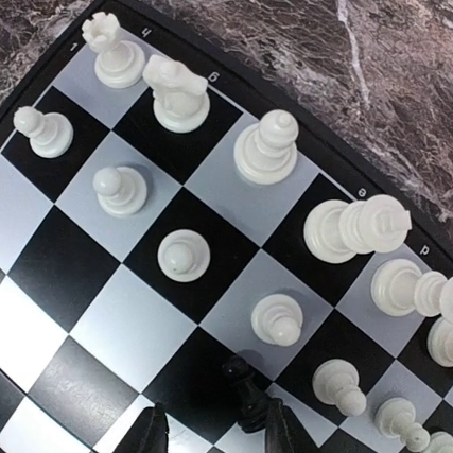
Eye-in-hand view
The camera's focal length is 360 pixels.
fingertips to the white chessmen at column 49, row 132, full move in tool frame pls
In centimetres, please. A rough figure will do. Write numbers in words.
five centimetres to the left, seven centimetres up, five centimetres forward

how far ahead along the gripper direction is the board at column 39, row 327
In centimetres, please. A rough figure will do. Write numbers in words.
three centimetres

how far to strafe and how far to raise or lower to aim at the board
In centimetres, please. A rough figure will do. Write numbers in words.
six centimetres to the left, one centimetre up

Still short of the small black pawn at column 254, row 401 after the jaws advance 3 centimetres straight ahead?
no

